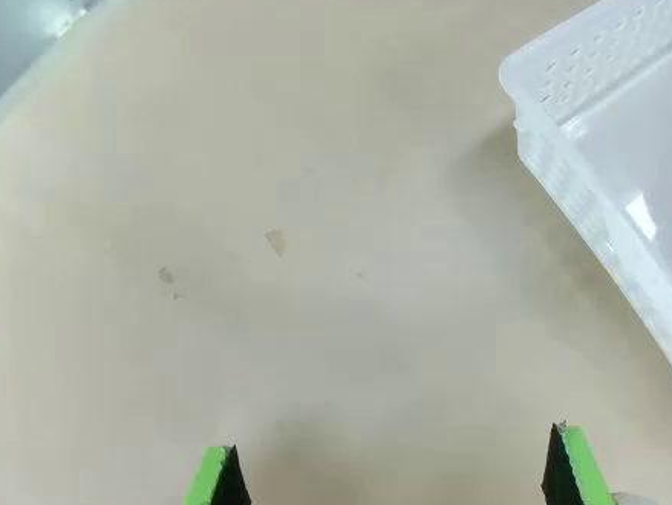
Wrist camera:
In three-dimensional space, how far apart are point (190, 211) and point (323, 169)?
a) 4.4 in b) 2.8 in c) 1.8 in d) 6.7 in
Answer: b) 2.8 in
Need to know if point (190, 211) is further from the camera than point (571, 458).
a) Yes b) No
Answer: a) Yes
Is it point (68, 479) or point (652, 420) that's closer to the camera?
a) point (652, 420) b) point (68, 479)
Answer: a) point (652, 420)
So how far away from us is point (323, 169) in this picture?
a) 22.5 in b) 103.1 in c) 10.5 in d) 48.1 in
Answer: c) 10.5 in
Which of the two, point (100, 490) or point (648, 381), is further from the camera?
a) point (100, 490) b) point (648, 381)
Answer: a) point (100, 490)
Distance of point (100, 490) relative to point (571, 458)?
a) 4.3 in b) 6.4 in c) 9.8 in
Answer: c) 9.8 in
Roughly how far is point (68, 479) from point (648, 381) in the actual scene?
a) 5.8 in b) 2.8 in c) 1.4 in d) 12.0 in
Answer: d) 12.0 in
